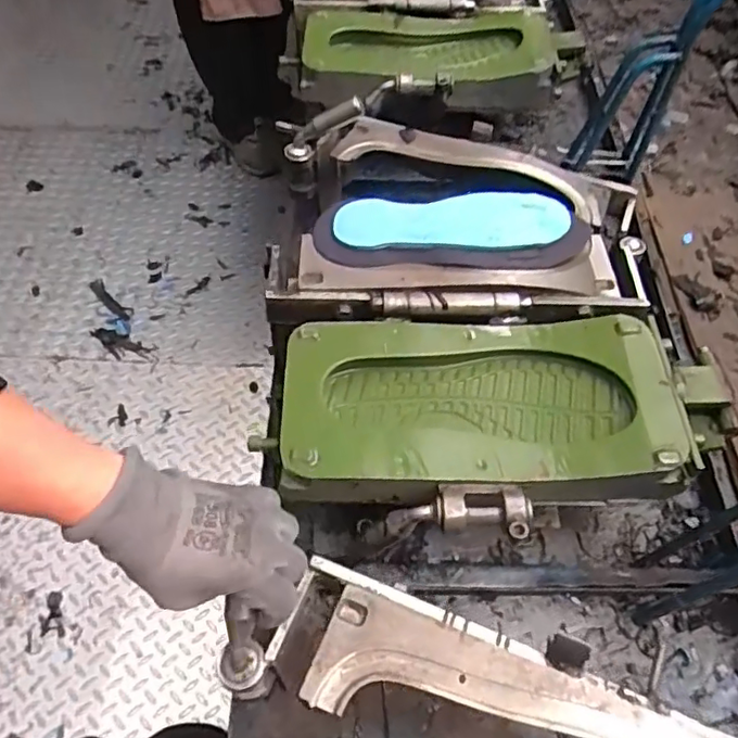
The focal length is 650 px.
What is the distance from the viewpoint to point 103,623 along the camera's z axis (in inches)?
49.99

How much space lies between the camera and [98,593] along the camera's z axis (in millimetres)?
1303

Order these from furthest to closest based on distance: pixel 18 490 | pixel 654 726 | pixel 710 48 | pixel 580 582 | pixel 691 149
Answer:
1. pixel 710 48
2. pixel 691 149
3. pixel 580 582
4. pixel 654 726
5. pixel 18 490

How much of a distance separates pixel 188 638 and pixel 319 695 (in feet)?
2.994

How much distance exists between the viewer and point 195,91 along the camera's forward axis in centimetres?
228.4

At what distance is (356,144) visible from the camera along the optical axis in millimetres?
820

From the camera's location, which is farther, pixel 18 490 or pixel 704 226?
pixel 704 226

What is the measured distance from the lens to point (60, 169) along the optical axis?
80.20 inches

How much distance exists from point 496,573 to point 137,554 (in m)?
0.369

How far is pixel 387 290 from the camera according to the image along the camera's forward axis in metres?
0.665

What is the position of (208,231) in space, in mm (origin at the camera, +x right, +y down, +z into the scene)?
(-476, -408, 1918)

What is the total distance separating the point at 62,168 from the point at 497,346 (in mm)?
1884

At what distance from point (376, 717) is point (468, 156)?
2.079 feet

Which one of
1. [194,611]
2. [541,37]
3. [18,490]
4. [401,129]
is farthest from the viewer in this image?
[194,611]

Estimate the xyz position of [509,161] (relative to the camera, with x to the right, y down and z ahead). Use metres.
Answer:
(0.172, -0.254, 0.791)

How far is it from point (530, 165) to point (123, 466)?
600 millimetres

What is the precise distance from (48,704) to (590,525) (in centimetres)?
106.6

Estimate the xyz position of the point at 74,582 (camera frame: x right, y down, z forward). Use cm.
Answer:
(-60.2, 43.6, 131.5)

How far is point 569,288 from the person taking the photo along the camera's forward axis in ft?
2.208

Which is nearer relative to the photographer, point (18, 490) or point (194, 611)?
point (18, 490)

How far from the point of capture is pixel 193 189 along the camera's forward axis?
204.0 centimetres

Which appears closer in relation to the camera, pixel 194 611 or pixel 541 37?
pixel 541 37

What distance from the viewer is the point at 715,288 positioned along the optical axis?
935mm
